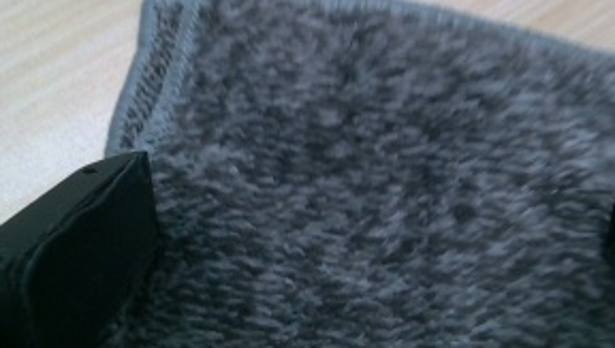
Input: Depth of the spot at column 327, row 235 from the viewer? Round it.
Output: 9 centimeters.
Input: Depth of the cloth @ column 443, row 154 from the viewer? Round it.
Output: 10 centimeters.
Input: Depth of the spot at column 545, row 41 from the viewer? Round it.
Output: 11 centimeters.
Input: Depth of the spot at column 603, row 146 from the viewer? Round it.
Output: 10 centimeters.
